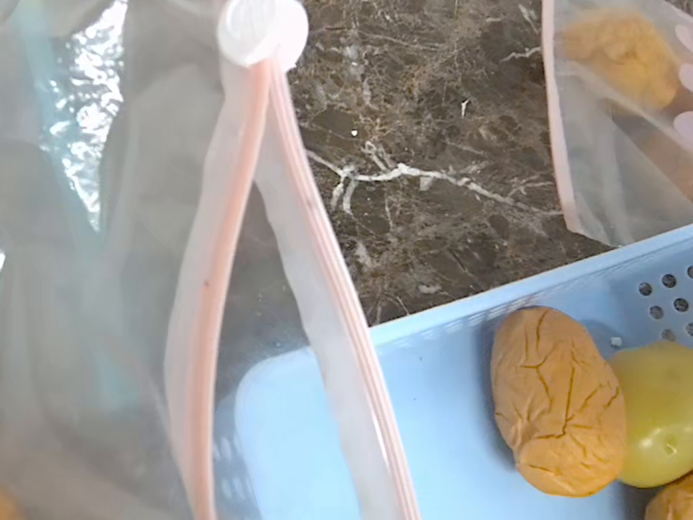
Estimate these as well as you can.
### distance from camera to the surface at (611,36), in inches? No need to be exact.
About 20 in from the camera.

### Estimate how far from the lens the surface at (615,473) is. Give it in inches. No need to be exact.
13 in or so.

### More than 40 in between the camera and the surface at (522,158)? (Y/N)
N

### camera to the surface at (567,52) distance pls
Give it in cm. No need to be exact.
Estimated at 48 cm.

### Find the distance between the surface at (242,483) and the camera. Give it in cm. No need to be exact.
I'd say 19 cm.

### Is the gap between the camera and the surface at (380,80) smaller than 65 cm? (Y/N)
Y

